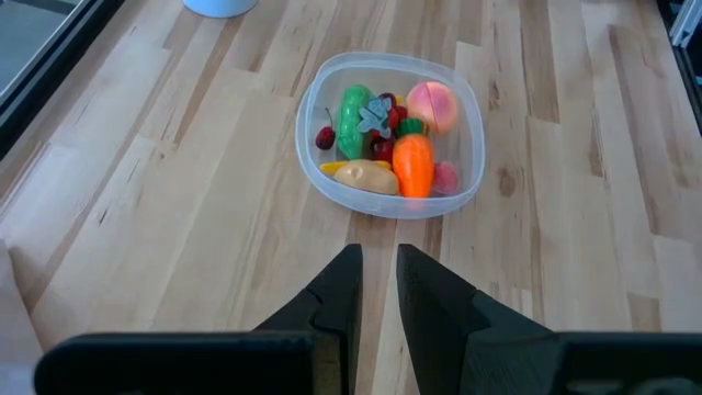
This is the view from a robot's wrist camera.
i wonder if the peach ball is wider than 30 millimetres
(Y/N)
Y
